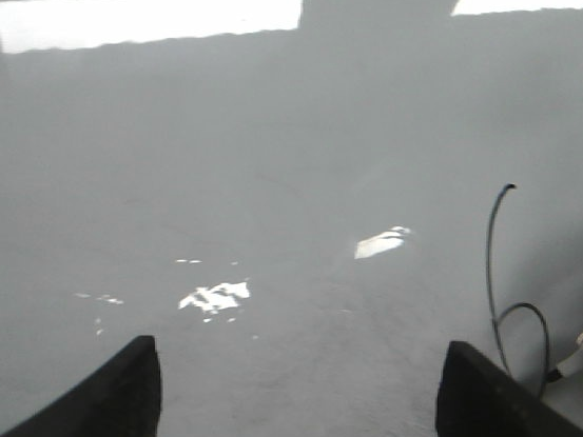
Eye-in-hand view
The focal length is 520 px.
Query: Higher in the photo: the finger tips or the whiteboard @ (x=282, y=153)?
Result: the whiteboard @ (x=282, y=153)
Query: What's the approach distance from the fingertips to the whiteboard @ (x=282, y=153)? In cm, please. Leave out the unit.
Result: 12.8
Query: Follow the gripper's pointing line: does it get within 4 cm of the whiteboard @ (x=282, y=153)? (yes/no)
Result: yes
